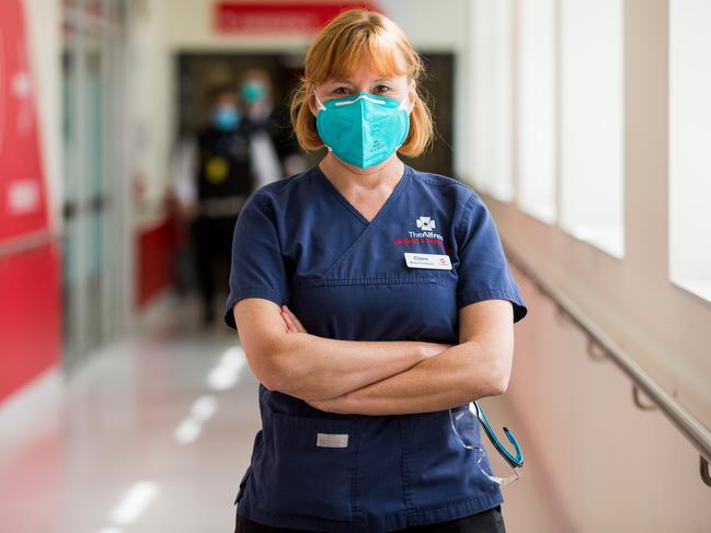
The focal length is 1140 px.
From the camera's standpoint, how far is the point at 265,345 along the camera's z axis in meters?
1.93

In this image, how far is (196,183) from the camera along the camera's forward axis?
9938 mm

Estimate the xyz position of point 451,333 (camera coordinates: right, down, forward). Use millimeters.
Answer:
(165, 114, 1957)

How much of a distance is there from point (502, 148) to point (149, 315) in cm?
356

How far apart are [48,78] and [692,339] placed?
498cm

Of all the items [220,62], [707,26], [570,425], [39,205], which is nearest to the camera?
[707,26]

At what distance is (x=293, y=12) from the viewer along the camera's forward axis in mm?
11477

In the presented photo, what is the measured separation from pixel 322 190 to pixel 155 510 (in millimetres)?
3054

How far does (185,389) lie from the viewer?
7.27 m

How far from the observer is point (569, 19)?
5023 mm

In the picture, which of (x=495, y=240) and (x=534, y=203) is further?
(x=534, y=203)

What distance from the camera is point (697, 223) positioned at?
10.1 feet

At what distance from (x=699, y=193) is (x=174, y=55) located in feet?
29.8

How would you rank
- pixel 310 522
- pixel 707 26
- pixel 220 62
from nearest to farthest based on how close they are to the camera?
pixel 310 522 → pixel 707 26 → pixel 220 62

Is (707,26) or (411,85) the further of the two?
(707,26)

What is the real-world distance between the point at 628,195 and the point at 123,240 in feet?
20.3

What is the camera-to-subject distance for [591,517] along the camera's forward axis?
4.02 meters

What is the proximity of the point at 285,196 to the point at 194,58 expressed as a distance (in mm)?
9898

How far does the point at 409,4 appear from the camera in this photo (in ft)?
37.9

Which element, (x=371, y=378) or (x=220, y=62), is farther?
(x=220, y=62)

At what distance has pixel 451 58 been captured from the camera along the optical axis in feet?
38.2

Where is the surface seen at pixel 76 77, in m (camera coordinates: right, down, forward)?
(-1.89, -1.28, 7.72)

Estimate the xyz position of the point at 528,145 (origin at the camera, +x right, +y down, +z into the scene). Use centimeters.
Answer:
(104, -73, 684)
